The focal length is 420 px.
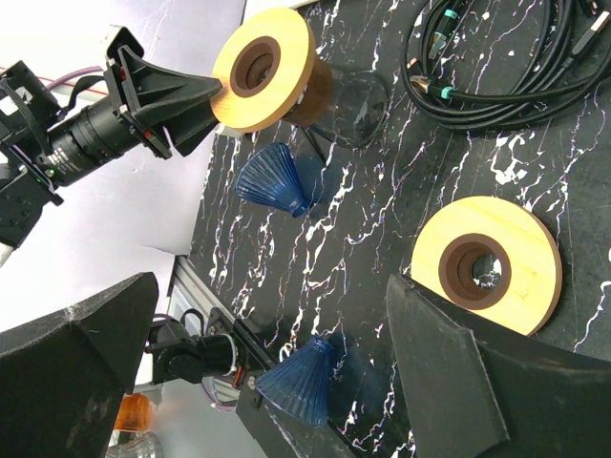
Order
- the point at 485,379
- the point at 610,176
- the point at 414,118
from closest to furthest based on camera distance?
the point at 485,379 → the point at 610,176 → the point at 414,118

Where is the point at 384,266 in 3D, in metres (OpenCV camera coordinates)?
(0.082, 0.040, 0.438)

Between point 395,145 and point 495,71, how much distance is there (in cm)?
11.6

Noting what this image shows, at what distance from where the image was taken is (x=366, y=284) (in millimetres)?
455

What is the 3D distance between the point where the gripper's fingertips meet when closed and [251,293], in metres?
0.504

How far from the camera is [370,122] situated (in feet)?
1.482

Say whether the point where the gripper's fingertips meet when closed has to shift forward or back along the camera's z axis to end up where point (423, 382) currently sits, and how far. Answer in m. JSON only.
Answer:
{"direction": "back", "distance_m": 0.037}

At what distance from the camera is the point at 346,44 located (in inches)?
20.31

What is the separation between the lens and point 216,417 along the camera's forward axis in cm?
69.7

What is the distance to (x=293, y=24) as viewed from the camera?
0.358 m

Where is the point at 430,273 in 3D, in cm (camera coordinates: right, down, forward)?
(10.8, 3.9, 36.5)

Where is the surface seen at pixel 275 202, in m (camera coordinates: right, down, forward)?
(-0.040, -0.034, 0.537)

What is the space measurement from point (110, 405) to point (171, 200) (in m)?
0.759

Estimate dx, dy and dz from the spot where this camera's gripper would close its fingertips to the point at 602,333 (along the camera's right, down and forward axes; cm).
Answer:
(21.4, 5.2, 13.6)

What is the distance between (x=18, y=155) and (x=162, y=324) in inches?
12.04

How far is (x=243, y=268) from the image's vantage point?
0.665 m

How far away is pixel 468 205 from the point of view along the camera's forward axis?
0.341 m

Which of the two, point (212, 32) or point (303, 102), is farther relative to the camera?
point (212, 32)

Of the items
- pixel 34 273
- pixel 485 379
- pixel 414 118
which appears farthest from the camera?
pixel 34 273

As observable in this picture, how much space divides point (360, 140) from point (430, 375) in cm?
38.5

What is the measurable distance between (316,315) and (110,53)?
14.88 inches

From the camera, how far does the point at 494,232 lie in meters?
0.322

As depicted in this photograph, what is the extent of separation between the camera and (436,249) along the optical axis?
1.185 feet

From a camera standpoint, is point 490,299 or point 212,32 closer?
point 490,299

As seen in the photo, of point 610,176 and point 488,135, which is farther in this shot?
point 488,135

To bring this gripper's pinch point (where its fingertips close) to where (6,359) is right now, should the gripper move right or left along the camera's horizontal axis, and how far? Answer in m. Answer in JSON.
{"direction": "left", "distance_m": 0.039}

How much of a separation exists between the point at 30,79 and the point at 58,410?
40.2cm
